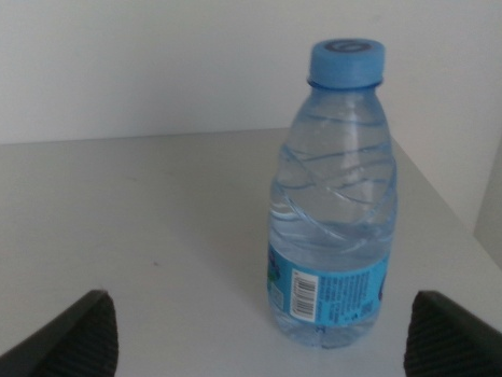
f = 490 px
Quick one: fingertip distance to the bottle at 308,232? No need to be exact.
approximately 12 centimetres

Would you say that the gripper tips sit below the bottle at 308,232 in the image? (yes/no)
yes

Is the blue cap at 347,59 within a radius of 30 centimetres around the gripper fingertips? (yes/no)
yes

